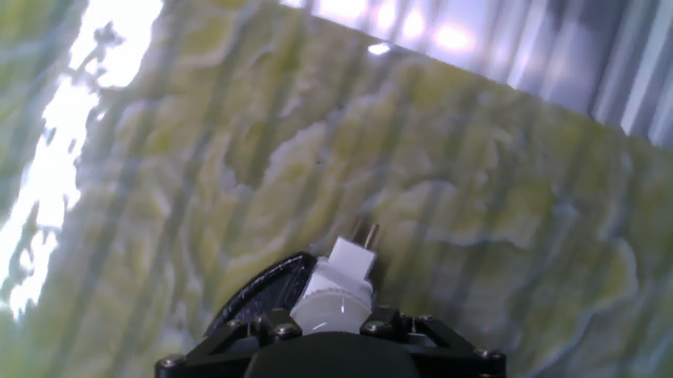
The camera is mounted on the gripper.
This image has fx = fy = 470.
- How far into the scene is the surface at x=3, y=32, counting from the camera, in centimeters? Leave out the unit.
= 33.3
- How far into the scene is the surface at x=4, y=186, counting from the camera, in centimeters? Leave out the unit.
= 33.4
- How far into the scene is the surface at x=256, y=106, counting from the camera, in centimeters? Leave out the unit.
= 32.6
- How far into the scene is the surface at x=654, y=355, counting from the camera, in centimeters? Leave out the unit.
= 31.8
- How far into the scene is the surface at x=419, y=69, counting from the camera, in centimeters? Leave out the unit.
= 32.1
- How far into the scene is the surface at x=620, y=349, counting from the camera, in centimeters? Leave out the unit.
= 32.0
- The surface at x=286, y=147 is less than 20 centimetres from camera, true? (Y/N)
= N
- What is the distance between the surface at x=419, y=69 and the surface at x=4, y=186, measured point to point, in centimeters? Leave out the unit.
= 30.0
